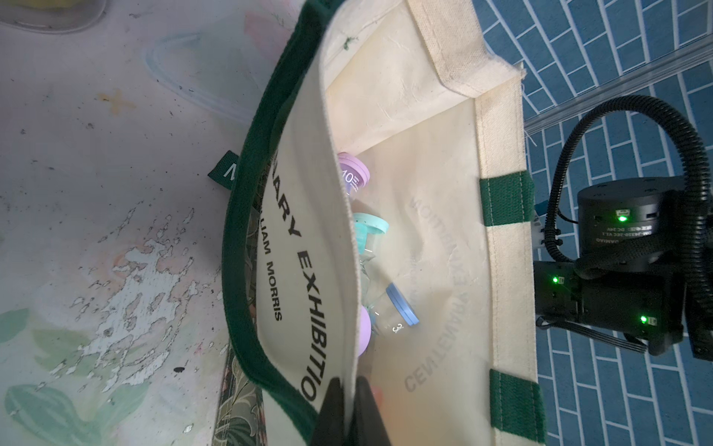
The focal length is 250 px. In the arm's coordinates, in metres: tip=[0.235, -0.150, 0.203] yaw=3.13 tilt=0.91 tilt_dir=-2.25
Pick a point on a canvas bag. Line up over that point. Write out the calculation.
Canvas bag: at (443, 174)
Going straight down, the gripper lands at: (227, 317)
Error right in the image ≈ 0.142 m
Error up in the image ≈ 0.126 m
Image right, in the arm's axes = (cos(yaw), sin(yaw)) = (cos(3.13), sin(3.13)) = (-1.000, 0.012)
Image up, in the arm's axes = (-sin(yaw), cos(yaw)) = (-0.012, -1.000)
Move = error right × image right + error up × image up = 0.142 × (-1.000, 0.012) + 0.126 × (-0.012, -1.000) = (-0.144, -0.124) m
Goal = tip + move = (0.235, -0.150) + (-0.144, -0.124) = (0.091, -0.274) m
Distance to move = √((-0.144)² + (-0.124)²) = 0.190 m
Already lined up (within 0.02 m)? 0.190 ≥ 0.02, so no
